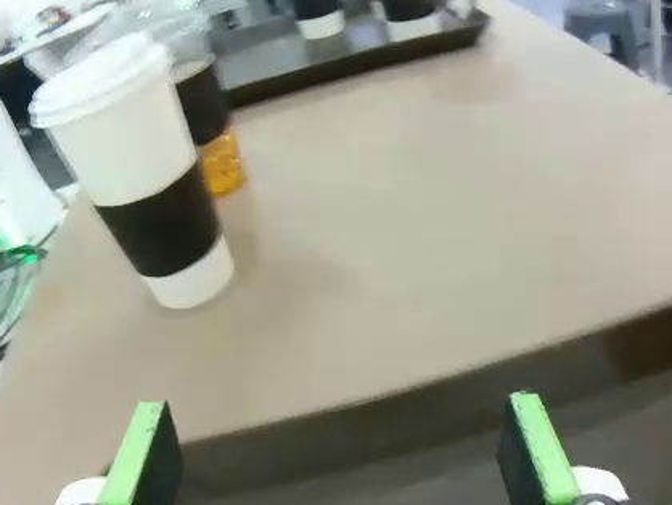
depth check: the spot at (629, 106) vs the spot at (356, 383), which is farther -> My answer is the spot at (629, 106).
depth check: the spot at (573, 399) vs the spot at (13, 412), which is farther -> My answer is the spot at (13, 412).
depth check: the spot at (475, 171) vs the spot at (304, 372), which is farther -> My answer is the spot at (475, 171).
